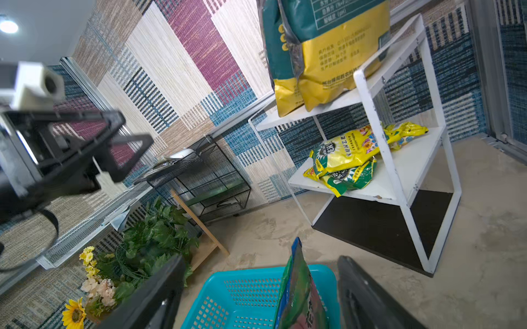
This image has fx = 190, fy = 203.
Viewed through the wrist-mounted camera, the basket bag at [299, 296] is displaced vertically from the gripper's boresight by 5.7 in down.
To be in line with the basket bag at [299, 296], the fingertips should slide 1.8 in right.
